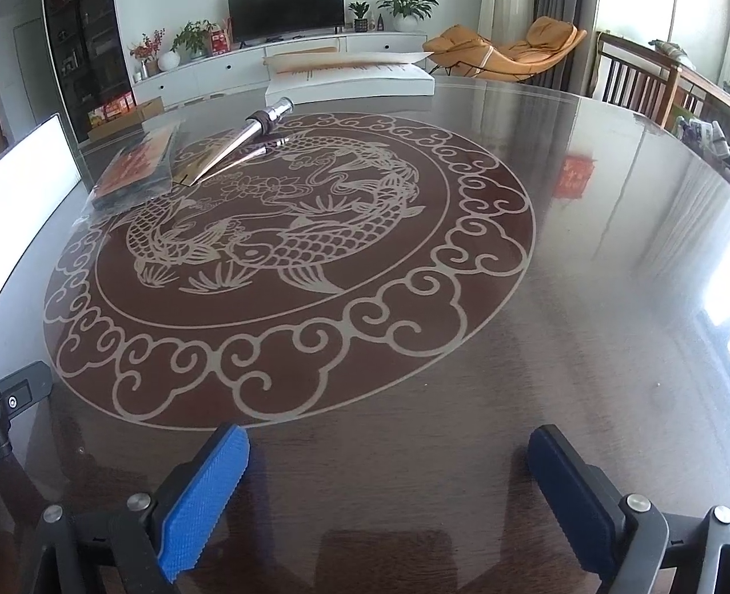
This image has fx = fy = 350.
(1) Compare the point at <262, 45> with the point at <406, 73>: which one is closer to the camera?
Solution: the point at <406, 73>
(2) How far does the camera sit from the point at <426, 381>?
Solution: about 12.8 cm
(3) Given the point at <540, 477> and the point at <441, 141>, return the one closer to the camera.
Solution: the point at <540, 477>
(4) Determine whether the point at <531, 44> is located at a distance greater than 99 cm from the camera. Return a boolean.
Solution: true
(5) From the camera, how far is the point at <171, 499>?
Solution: about 6.6 cm
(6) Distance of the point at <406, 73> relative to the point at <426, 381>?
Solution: about 41.1 cm
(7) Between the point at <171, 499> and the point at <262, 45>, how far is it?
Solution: about 293.5 cm
